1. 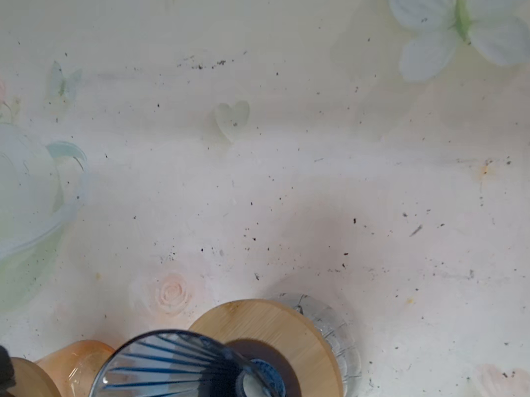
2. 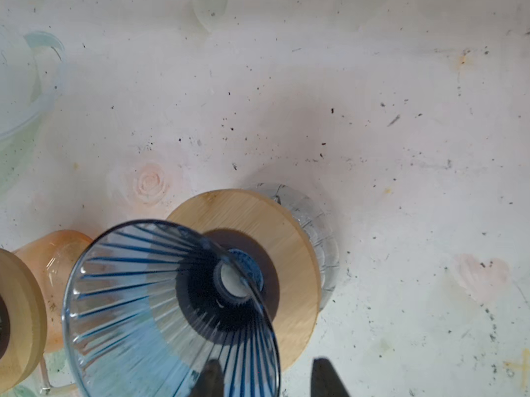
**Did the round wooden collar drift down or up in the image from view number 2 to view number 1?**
down

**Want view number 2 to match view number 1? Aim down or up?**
up

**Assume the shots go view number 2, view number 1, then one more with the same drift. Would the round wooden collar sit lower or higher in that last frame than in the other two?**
lower

